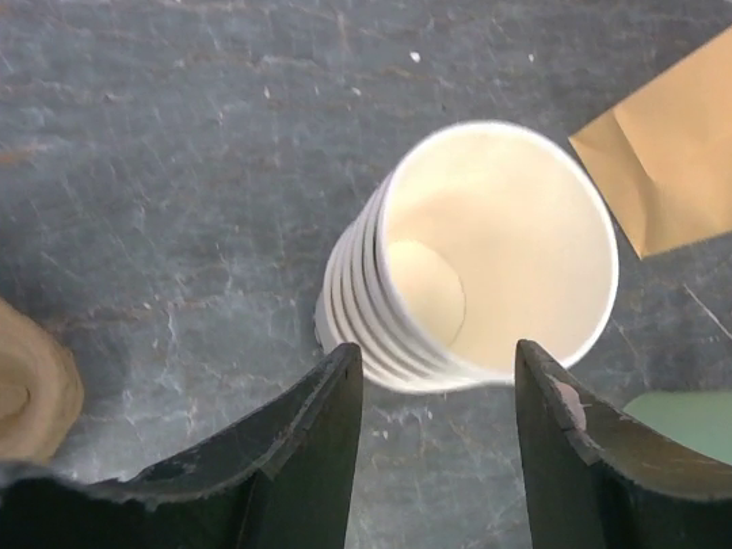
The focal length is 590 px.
<question>Find the depth of the surface at (x=91, y=353).</question>
<answer>~13.1 inches.</answer>
<question>Distance from the surface at (x=91, y=353) to the surface at (x=126, y=342)?</question>
<answer>~0.7 inches.</answer>
<question>Please tell me the depth of the surface at (x=175, y=255) as seen from the camera.</question>
<answer>~14.0 inches.</answer>
<question>distance the surface at (x=175, y=255) and the surface at (x=391, y=446)</question>
<answer>~6.7 inches.</answer>
<question>Please determine how far apart the surface at (x=571, y=38) and the surface at (x=369, y=107) are.</question>
<answer>~7.6 inches.</answer>
<question>Would the surface at (x=126, y=342) be farther from the viewpoint than the surface at (x=404, y=84)?</question>
<answer>No.</answer>
<question>In this picture, how far from the camera is the surface at (x=571, y=38)?</question>
<answer>~18.3 inches.</answer>
